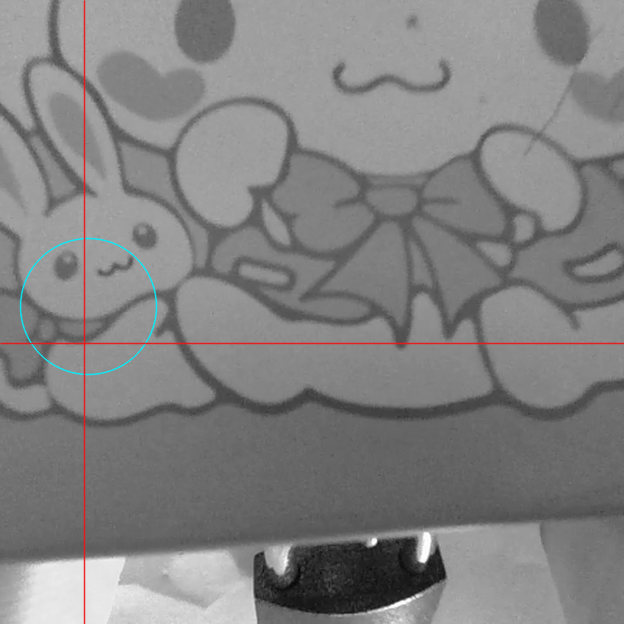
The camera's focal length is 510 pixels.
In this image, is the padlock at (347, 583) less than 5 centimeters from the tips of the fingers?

Yes

